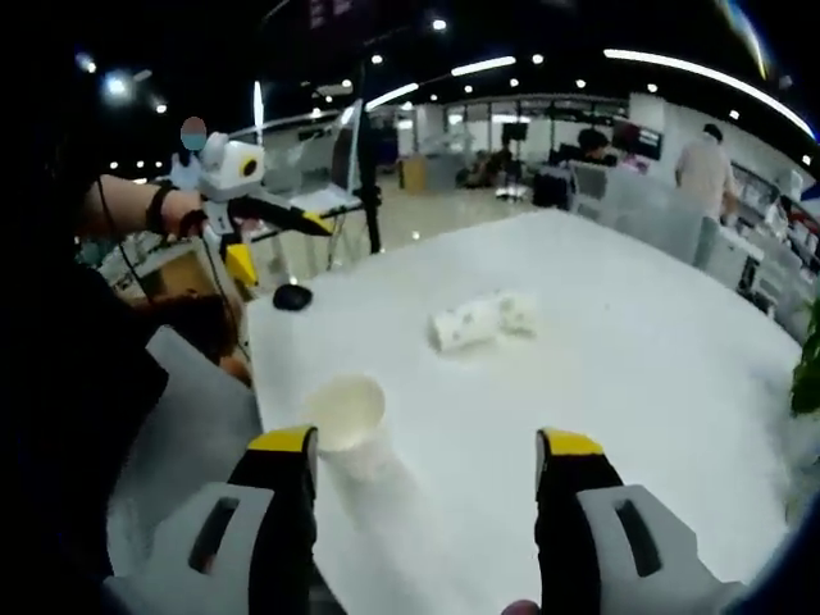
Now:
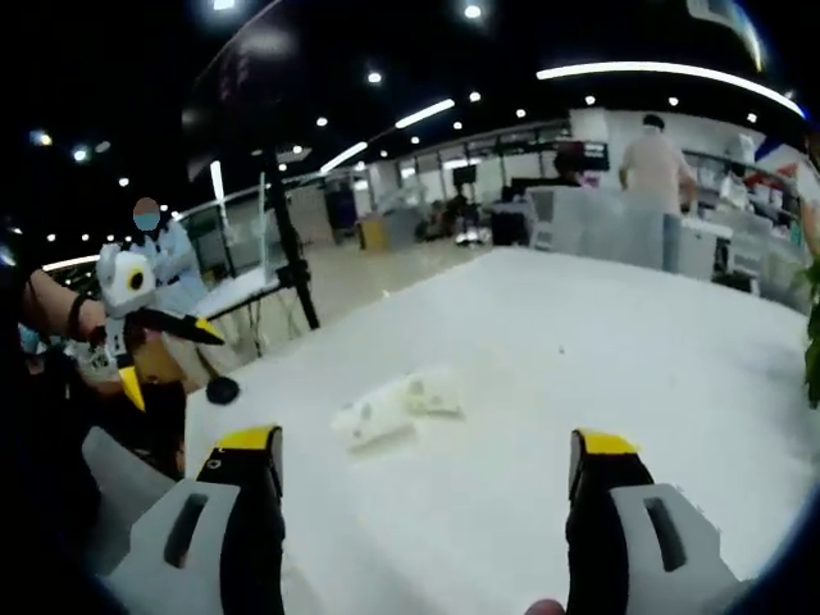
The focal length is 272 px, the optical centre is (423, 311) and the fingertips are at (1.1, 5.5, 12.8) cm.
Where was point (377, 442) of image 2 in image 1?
[466, 347]
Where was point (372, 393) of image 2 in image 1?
[468, 304]
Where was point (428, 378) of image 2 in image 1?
[517, 299]
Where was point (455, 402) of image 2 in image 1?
[532, 326]
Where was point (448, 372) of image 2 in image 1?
[531, 298]
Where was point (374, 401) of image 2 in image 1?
[474, 310]
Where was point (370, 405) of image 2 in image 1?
[471, 312]
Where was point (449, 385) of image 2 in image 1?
[531, 309]
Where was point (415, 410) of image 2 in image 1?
[501, 326]
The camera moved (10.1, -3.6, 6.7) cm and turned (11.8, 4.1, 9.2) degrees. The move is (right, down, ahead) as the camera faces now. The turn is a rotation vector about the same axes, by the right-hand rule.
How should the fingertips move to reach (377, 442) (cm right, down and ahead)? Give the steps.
In image 1: (466, 347)
Lens distortion: small
Without the rotation = (466, 347) rotated by (-11.8, -4.1, -9.2) degrees = (458, 399)
Shift in x = 458 - 377 = 81 px
Pixels from centre = 458 - 423 = 35 px
Depth = (focal length * move right - pixels from centre * move ahead) / shift = (272 * 10.1 - 35 * 6.7) / 81 = (2747.2 - 234.5) / 81 = 2512.7 / 81 = 31.0 cm
Right of the camera ≈ -5.9 cm
Down from the camera ≈ 16.5 cm
From the fingertips = (right, down, depth) - fingertips = (-5.9, 16.5, 31.0) - (1.1, 5.5, 12.8) = (-7.0, 11.0, 18.2) cm
Is that point where the fingertips would close? no
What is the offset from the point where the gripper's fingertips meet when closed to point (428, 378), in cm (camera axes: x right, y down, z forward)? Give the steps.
In image 1: (517, 299)
Lens distortion: small
Without the rotation = (517, 299) rotated by (-11.8, -4.1, -9.2) degrees = (498, 342)
Shift in x = 498 - 428 = 70 px
Pixels from centre = 498 - 423 = 75 px
Depth = (focal length * move right - pixels from centre * move ahead) / shift = (272 * 10.1 - 75 * 6.7) / 70 = (2747.2 - 502.5) / 70 = 2244.7 / 70 = 32.1 cm
Right of the camera ≈ 0.6 cm
Down from the camera ≈ 8.1 cm
From the fingertips = (right, down, depth) - fingertips = (0.6, 8.1, 32.1) - (1.1, 5.5, 12.8) = (-0.5, 2.6, 19.3) cm
Is that point where the fingertips would close? no
